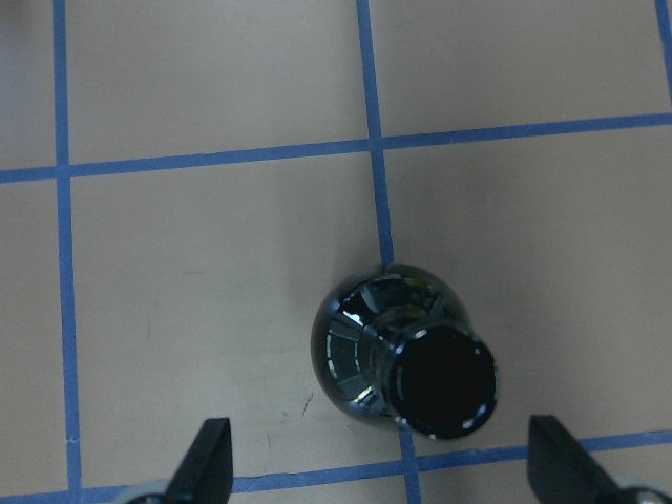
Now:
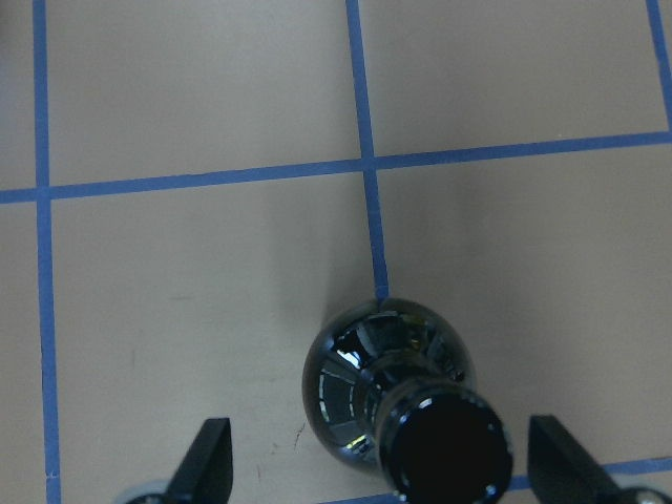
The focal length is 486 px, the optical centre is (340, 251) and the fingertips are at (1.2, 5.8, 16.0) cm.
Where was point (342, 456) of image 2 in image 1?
[350, 410]
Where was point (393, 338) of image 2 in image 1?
[395, 297]
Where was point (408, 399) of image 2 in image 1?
[404, 333]
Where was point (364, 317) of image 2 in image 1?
[369, 280]
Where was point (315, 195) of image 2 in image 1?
[324, 174]
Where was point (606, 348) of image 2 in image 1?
[607, 324]
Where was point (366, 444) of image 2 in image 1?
[372, 396]
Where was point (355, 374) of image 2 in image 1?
[359, 331]
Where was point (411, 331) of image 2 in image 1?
[414, 293]
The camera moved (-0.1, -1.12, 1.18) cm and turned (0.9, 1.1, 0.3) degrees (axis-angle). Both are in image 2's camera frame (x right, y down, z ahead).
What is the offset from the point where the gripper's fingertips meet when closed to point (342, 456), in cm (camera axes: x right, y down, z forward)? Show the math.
Match in image 1: (350, 410)
Lens distortion: small
Without the rotation = (350, 410) rotated by (-0.9, -1.1, -0.3) degrees = (342, 418)
Parallax in y = 418 - 456 = -38 px
Pixels from centre = 418 - 251 = 167 px
Depth = (focal length * move down - pixels from centre * move ahead) / parallax = (486 * (-1.12) - 167 * 1.18) / (-38) = (-544.32 - 197.06) / (-38) = -741.38 / (-38) = 19.5 cm
Right of the camera = (x - centre x) * depth / focal length = (342 - 340) * 19.5 / 486 = 0.1 cm
Down from the camera = (y - centre y) * depth / focal length = (456 - 251) * 19.5 / 486 = 8.2 cm
Offset = (right, down, depth) - fingertips = (0.1, 8.2, 19.5) - (1.2, 5.8, 16.0) = (-1.1, 2.4, 3.5) cm
Would closing now pinch that exact spot? no
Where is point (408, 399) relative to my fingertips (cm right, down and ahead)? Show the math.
Match in image 1: (404, 333)
Lens distortion: small
Without the rotation = (404, 333) rotated by (-0.9, -1.1, -0.3) degrees = (395, 340)
Parallax in y = 340 - 399 = -59 px
Pixels from centre = 340 - 251 = 89 px
Depth = (focal length * move down - pixels from centre * move ahead) / parallax = (486 * (-1.12) - 89 * 1.18) / (-59) = (-544.32 - 105.02) / (-59) = -649.34 / (-59) = 11.0 cm
Right of the camera = (x - centre x) * depth / focal length = (408 - 340) * 11.0 / 486 = 1.5 cm
Down from the camera = (y - centre y) * depth / focal length = (399 - 251) * 11.0 / 486 = 3.3 cm
Offset = (right, down, depth) - fingertips = (1.5, 3.3, 11.0) - (1.2, 5.8, 16.0) = (0.3, -2.5, -5.0) cm
Would closing now pinch that exact spot? no
